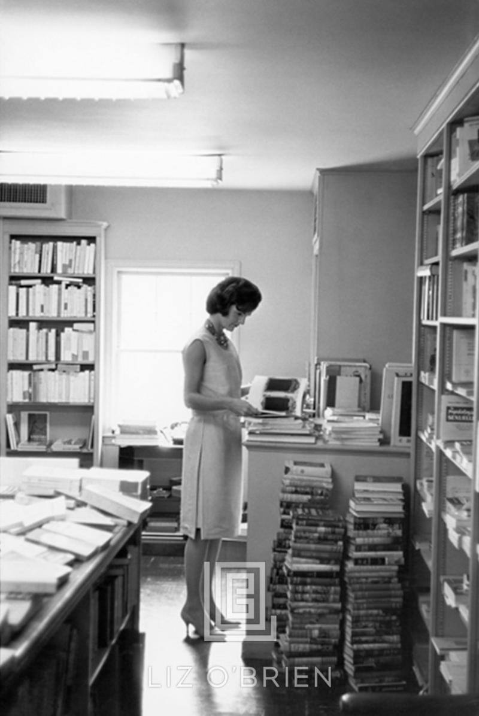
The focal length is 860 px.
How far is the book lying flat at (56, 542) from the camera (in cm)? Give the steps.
Opposite edges: (28, 533), (93, 555)
Physical size ≈ 18.9 cm
Apparent size = sqrt((93 - 28)^2 + (555 - 533)^2) = 69 px
Distance = focal length * physical size / apparent size = 860 * 18.9 / 69 = 235.6 cm
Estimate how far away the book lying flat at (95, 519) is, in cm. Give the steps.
Opposite edges: (67, 512), (119, 522)
Physical size ≈ 16.5 cm
Apparent size = sqrt((119 - 67)^2 + (522 - 512)^2) = 53 px
Distance = focal length * physical size / apparent size = 860 * 16.5 / 53 = 267.7 cm
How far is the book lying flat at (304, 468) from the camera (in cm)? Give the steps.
Opposite edges: (284, 468), (331, 470)
Physical size ≈ 22.9 cm
Apparent size = sqrt((331 - 284)^2 + (470 - 468)^2) = 47 px
Distance = focal length * physical size / apparent size = 860 * 22.9 / 47 = 419.0 cm
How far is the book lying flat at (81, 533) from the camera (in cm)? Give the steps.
Opposite edges: (43, 524), (109, 542)
Physical size ≈ 19.7 cm
Apparent size = sqrt((109 - 43)^2 + (542 - 524)^2) = 68 px
Distance = focal length * physical size / apparent size = 860 * 19.7 / 68 = 249.1 cm
